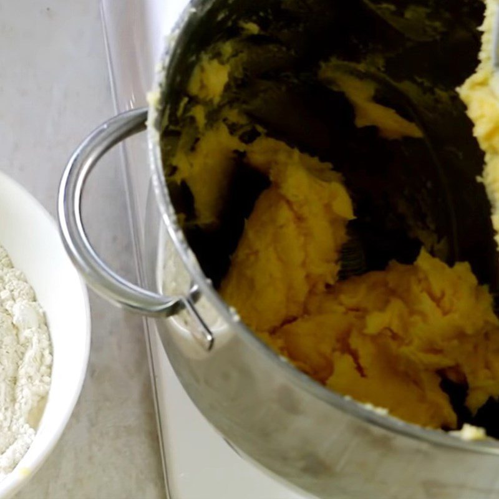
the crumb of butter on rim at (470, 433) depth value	468 mm
